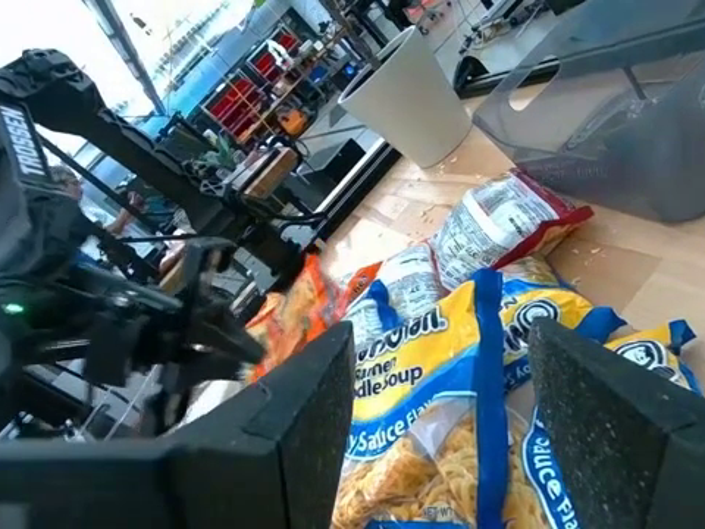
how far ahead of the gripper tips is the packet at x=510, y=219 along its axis roughly 23.9 centimeters
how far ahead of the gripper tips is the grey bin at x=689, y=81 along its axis roughly 15.8 centimeters
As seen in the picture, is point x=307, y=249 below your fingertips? no
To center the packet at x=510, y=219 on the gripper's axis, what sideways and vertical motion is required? 7.1 centimeters right, 3.7 centimeters down
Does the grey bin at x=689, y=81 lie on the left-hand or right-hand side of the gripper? right
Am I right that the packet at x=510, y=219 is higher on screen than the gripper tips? yes
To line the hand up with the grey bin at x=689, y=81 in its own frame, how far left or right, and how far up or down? 13.5 centimeters right, 5.7 centimeters up
